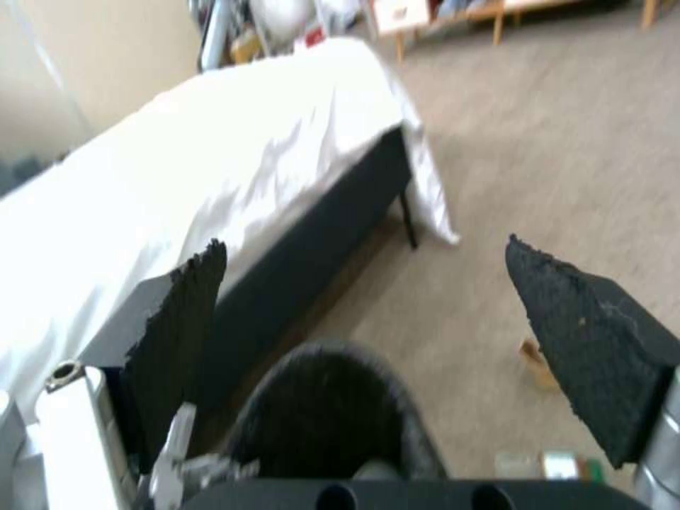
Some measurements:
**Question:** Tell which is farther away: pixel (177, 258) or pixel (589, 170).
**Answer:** Pixel (589, 170).

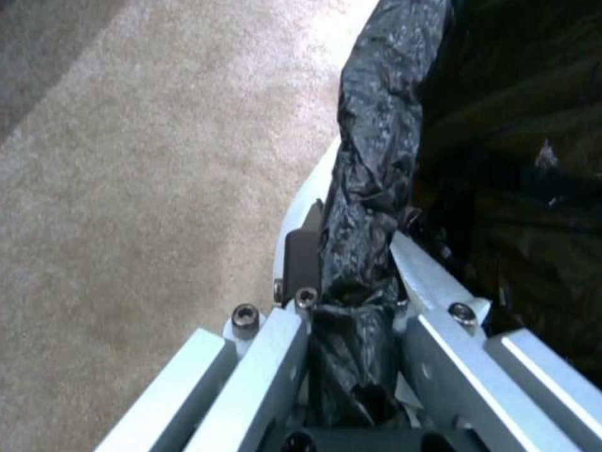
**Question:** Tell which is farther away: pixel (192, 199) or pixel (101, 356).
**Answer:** Pixel (192, 199).

